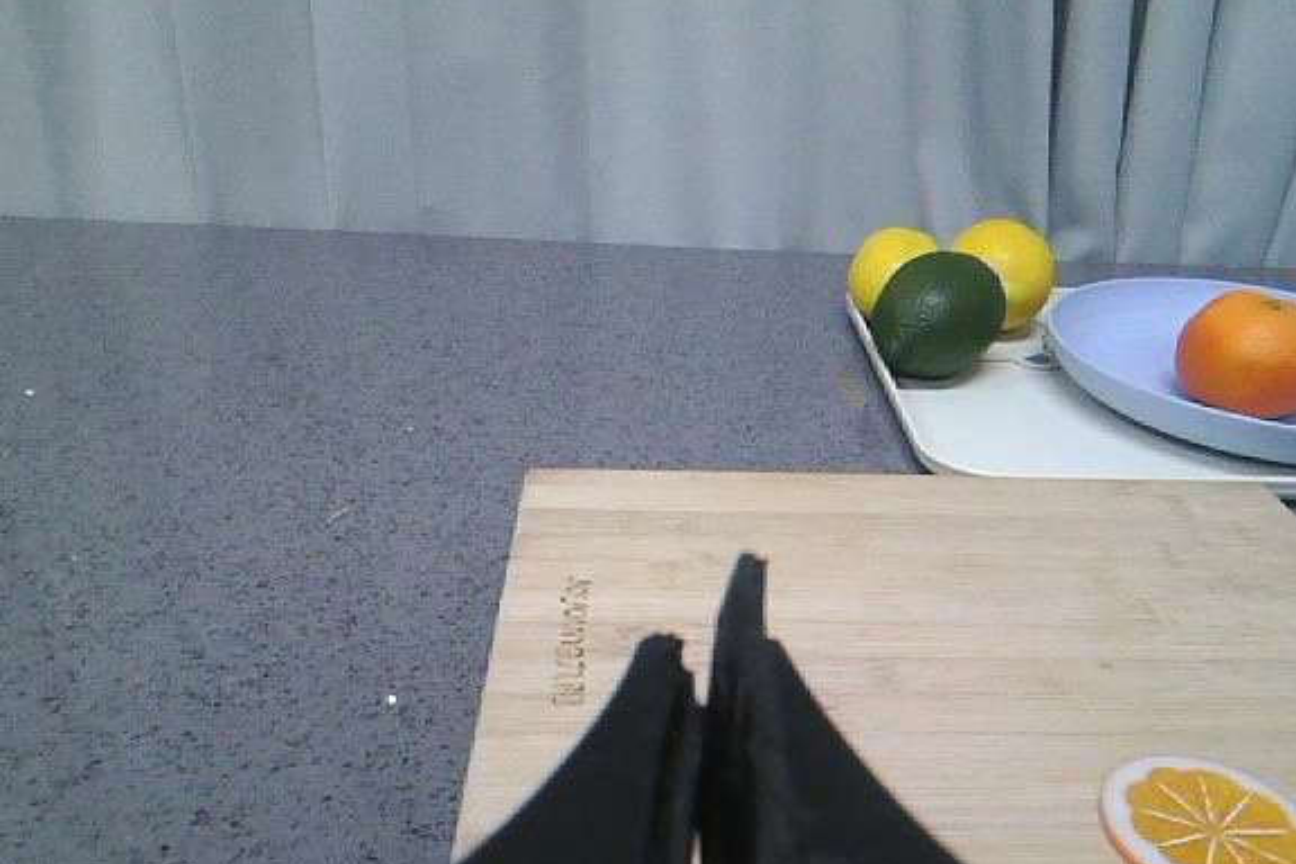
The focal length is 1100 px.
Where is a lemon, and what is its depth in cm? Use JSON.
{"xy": [887, 246], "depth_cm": 67.2}
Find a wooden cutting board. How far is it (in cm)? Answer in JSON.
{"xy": [1006, 640], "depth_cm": 38.5}
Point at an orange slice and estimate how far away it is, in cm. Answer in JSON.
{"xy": [1202, 829], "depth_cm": 30.8}
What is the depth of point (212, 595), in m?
0.412
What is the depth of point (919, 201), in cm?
82.7
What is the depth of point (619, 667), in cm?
36.1
